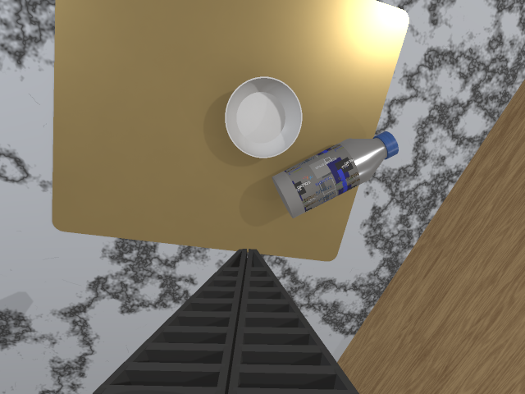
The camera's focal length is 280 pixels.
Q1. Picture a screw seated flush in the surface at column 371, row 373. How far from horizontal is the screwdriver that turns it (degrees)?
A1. 0°

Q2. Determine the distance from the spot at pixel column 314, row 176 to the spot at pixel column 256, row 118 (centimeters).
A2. 9 cm

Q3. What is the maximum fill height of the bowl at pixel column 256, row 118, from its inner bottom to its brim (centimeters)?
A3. 2 cm

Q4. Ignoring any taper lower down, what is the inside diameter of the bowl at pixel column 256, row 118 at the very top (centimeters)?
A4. 8 cm

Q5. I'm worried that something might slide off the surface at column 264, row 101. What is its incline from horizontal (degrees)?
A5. 0°

